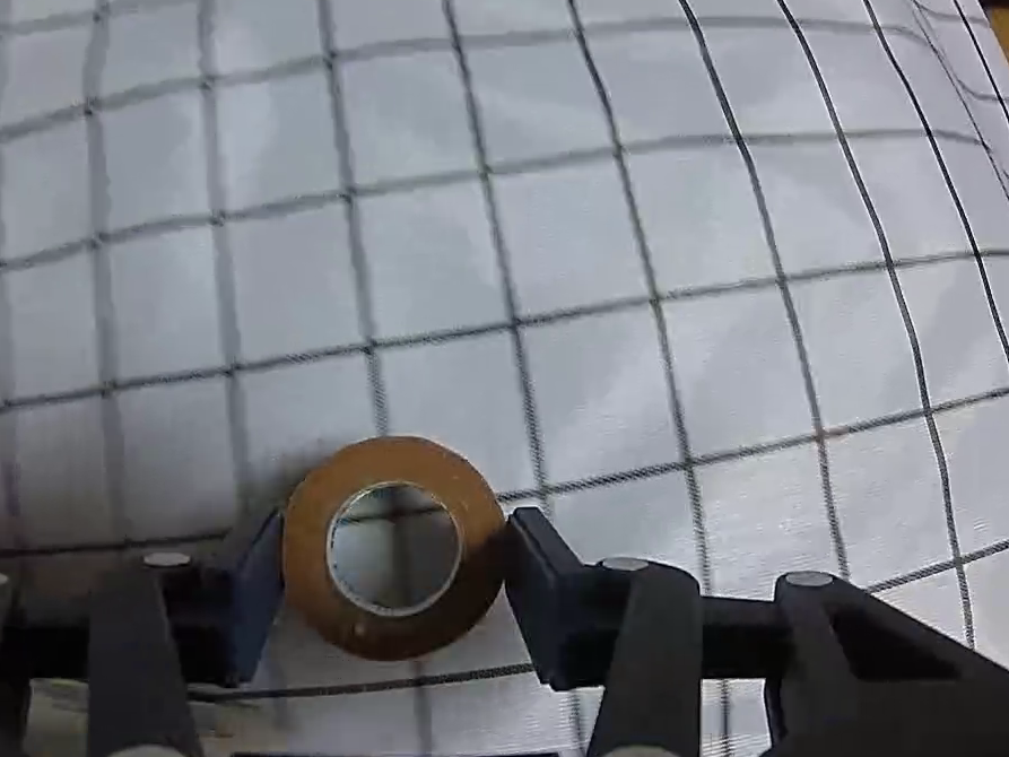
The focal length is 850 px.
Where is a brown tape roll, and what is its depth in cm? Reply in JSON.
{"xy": [367, 466], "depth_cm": 13.9}
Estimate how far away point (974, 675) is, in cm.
6.2
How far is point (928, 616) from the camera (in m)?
0.161
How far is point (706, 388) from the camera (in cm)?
18.0
